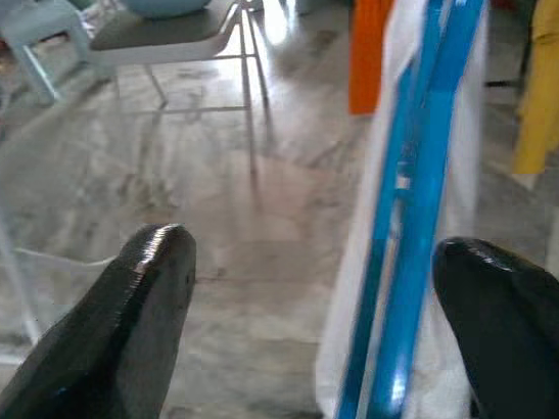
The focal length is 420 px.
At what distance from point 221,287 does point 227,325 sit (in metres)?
0.105

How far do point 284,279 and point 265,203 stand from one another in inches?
10.70

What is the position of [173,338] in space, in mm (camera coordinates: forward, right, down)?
(85, -22, 27)

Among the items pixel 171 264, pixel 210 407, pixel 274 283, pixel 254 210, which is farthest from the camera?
pixel 254 210

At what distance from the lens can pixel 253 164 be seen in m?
1.328

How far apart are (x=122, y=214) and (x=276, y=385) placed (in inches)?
27.49

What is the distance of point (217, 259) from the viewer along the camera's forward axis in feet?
3.533

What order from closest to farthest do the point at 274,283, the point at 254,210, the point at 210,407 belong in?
the point at 210,407 → the point at 274,283 → the point at 254,210

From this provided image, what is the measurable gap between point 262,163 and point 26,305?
0.773 meters

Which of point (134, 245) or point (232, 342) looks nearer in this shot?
point (134, 245)

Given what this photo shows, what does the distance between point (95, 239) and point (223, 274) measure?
1.345ft

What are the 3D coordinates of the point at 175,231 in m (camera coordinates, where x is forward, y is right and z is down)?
(0.091, -0.023, 0.005)

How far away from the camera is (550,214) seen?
104.7cm

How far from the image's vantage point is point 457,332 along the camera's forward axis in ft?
0.317

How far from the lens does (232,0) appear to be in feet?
3.965

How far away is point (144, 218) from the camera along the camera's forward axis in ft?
3.968

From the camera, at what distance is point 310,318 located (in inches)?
36.87

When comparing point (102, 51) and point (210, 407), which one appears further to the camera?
point (102, 51)

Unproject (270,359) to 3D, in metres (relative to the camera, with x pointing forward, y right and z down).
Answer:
(0.885, -0.020, 0.326)

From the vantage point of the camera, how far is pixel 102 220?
122.2 cm

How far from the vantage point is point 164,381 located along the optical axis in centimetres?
7.9

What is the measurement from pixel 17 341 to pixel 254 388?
591 millimetres

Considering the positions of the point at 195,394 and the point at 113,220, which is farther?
the point at 113,220
